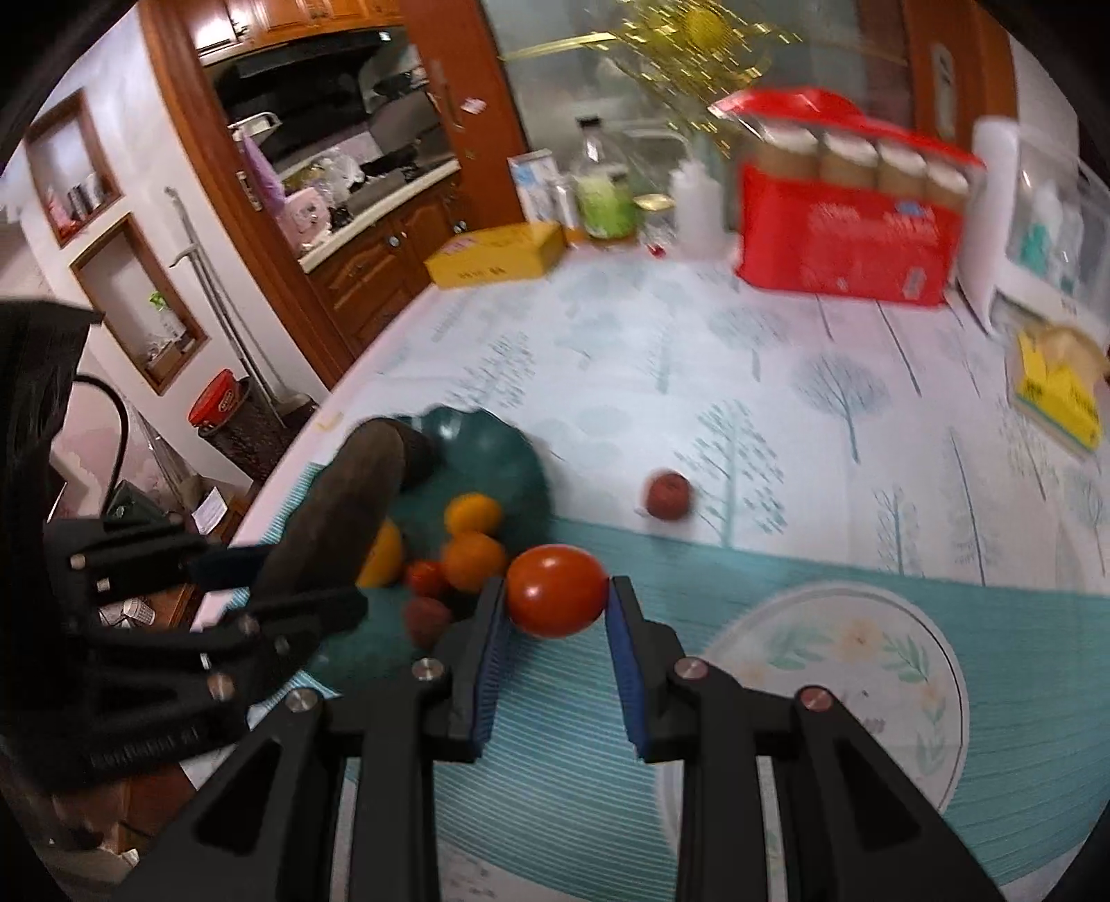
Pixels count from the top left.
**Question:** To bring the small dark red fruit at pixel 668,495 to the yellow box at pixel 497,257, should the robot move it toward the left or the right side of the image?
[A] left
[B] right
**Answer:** [A] left

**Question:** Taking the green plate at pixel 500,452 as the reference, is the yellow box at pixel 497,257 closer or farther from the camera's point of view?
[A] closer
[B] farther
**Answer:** [B] farther

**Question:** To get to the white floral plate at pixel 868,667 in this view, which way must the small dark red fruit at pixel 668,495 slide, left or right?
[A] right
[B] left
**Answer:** [A] right

